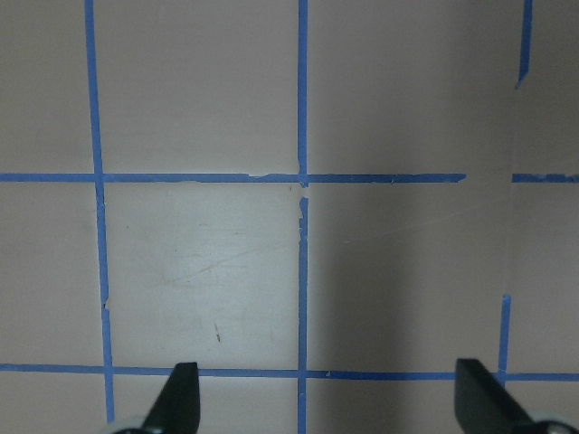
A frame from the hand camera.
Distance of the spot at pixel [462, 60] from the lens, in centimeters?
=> 46.1 cm.
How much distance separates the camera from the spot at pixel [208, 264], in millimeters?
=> 499 mm.
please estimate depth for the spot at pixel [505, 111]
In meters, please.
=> 0.466 m.
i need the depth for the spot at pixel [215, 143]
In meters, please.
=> 0.481 m.
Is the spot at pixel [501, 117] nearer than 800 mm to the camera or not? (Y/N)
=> Y.
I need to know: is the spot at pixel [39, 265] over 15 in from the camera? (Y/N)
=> Y.
